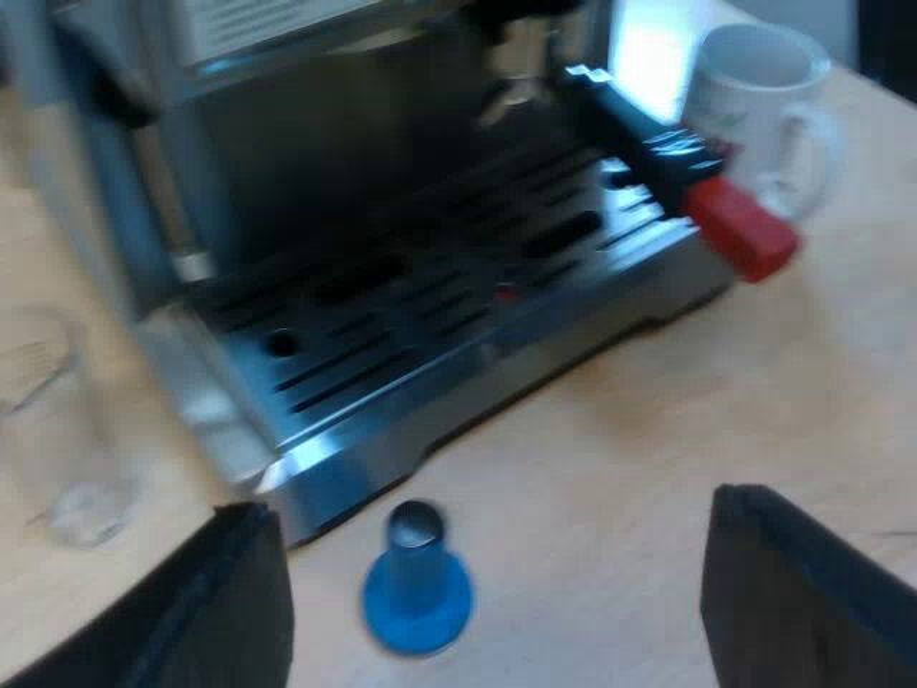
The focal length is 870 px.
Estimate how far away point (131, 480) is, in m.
0.434
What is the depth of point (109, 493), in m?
0.404
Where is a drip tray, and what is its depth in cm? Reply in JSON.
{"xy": [320, 371], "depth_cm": 41.3}
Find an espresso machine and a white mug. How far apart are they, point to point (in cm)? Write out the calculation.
Espresso machine: pixel (358, 230), depth ≈ 48.1 cm
White mug: pixel (778, 89), depth ≈ 51.2 cm
Difference across the image ≈ 25.7 cm
Depth difference = 51.2 − 48.1 = 3.1 cm
Total distance = √(difference across the image² + depth difference²) = √(25.7² + 3.1²) = 25.9 cm
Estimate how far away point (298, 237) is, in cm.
46.8
